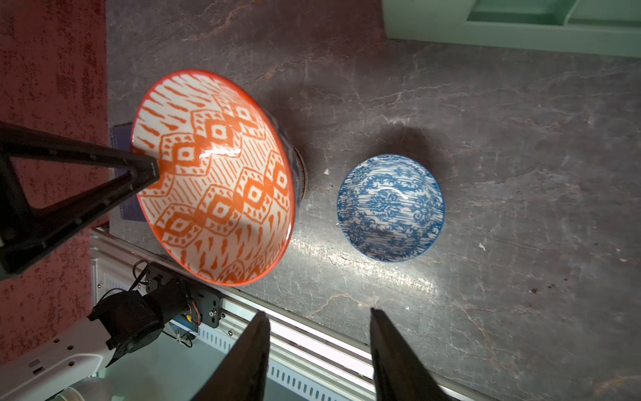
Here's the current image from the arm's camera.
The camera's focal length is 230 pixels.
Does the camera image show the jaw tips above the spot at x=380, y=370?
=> Yes.
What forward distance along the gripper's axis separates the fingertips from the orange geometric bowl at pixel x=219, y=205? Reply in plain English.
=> Along the gripper's pointing direction, the orange geometric bowl at pixel x=219, y=205 lies ahead of the fingertips by 9 centimetres.
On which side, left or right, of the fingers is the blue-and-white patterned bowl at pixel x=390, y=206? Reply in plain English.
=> Compared with the jaws, the blue-and-white patterned bowl at pixel x=390, y=206 is off to the right.
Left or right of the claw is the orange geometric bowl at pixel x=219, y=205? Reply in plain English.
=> To bring the tool in line with the orange geometric bowl at pixel x=219, y=205, nudge it left.
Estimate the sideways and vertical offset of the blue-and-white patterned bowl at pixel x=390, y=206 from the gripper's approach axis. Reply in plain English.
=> In gripper coordinates, pointing the fingers straight at the blue-and-white patterned bowl at pixel x=390, y=206 calls for a shift of 10 centimetres right and 6 centimetres down.
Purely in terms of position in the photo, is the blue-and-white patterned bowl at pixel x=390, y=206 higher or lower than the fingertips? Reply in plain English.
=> The blue-and-white patterned bowl at pixel x=390, y=206 is higher in the photo.
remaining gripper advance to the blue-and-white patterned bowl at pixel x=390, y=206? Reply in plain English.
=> Measured along the approach axis, the fingertips are short of the blue-and-white patterned bowl at pixel x=390, y=206 by 21 centimetres.
